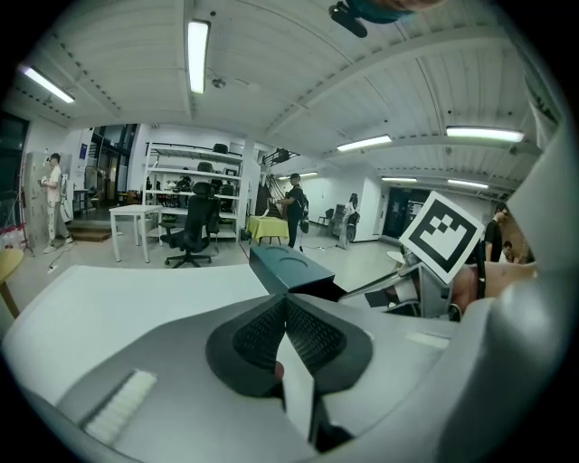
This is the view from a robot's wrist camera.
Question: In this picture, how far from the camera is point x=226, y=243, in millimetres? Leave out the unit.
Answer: 2871

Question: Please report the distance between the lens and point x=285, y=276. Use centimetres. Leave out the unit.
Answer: 30.1

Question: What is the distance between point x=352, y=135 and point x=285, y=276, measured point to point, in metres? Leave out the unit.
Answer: 3.777

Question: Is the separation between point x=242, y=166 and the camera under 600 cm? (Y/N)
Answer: Y

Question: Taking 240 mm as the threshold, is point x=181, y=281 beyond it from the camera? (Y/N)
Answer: Y

